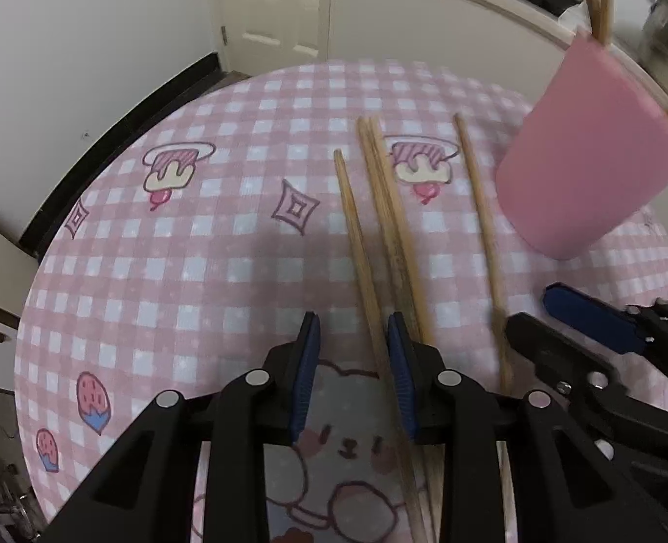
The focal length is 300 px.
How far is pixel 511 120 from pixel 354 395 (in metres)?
0.225

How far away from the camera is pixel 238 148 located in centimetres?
16.6

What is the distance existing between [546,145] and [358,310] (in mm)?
118

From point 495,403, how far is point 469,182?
0.435 ft

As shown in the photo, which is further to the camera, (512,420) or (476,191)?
(476,191)

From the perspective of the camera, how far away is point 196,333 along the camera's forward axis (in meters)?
0.126

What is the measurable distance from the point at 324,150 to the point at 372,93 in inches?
2.72

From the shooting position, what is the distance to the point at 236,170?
0.159 m

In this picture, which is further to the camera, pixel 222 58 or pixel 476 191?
pixel 222 58

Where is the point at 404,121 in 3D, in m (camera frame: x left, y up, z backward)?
(-0.046, 0.098, -0.177)

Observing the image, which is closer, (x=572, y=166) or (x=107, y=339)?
(x=572, y=166)

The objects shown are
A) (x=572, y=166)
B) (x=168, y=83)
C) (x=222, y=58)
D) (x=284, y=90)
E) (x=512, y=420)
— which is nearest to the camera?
(x=512, y=420)

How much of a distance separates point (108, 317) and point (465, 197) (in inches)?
8.09

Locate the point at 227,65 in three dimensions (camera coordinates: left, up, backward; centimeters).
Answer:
(58.1, 105.6, -124.6)

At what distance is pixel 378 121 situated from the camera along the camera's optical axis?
176 mm

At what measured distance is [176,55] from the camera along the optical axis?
40.27 inches

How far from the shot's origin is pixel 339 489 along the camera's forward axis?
0.103 m

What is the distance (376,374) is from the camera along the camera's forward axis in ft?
0.399

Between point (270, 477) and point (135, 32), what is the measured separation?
1.492m

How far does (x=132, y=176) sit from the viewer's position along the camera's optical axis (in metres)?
0.158

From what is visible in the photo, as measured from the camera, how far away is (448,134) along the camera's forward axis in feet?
0.571

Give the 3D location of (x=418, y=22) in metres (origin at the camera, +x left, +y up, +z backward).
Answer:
(-0.105, 0.321, -0.283)

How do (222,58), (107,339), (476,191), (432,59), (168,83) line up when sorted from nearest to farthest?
(107,339) < (476,191) < (432,59) < (168,83) < (222,58)
